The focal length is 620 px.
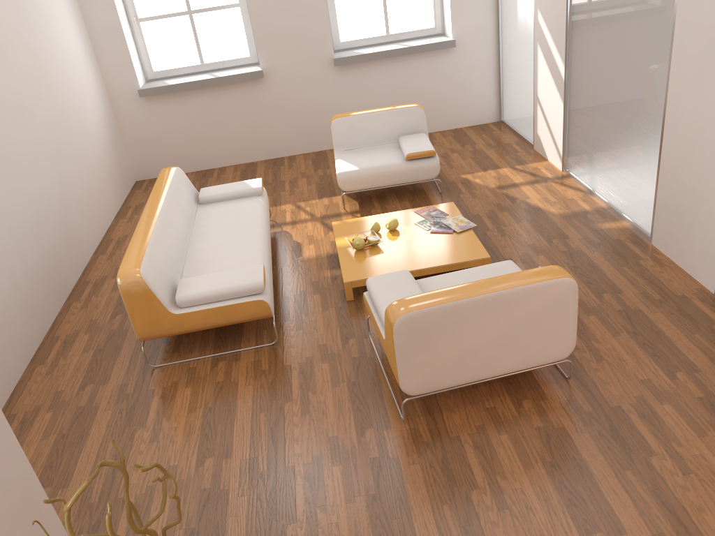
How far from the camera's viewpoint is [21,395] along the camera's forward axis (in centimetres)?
373

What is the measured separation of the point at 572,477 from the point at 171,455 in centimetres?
192

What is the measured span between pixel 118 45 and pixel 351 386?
16.0ft

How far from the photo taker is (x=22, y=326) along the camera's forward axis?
4030mm

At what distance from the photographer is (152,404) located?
349 centimetres

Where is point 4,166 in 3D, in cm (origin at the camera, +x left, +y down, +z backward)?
(237, -68, -416)

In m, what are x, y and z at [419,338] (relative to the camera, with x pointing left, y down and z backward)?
(-0.28, 0.32, -2.84)

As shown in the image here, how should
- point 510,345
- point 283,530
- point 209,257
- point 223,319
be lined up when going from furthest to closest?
point 209,257
point 223,319
point 510,345
point 283,530

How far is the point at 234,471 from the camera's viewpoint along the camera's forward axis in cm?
296

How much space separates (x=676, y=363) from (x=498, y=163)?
10.6 feet

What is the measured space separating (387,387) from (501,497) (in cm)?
91

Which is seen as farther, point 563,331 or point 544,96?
point 544,96

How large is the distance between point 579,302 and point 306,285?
6.07ft

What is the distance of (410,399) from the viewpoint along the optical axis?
3008 mm

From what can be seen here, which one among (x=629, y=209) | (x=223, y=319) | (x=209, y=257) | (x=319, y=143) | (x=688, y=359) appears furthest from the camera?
(x=319, y=143)

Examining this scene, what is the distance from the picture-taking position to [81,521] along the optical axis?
9.24 feet

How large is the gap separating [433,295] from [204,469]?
1392 millimetres

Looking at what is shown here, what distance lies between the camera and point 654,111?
4.03m

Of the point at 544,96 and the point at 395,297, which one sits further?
the point at 544,96

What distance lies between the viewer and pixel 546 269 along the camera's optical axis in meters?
2.93

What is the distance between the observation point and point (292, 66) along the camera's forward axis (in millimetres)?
6705

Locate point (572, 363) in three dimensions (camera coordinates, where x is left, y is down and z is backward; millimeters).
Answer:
(-1156, 511, -3323)
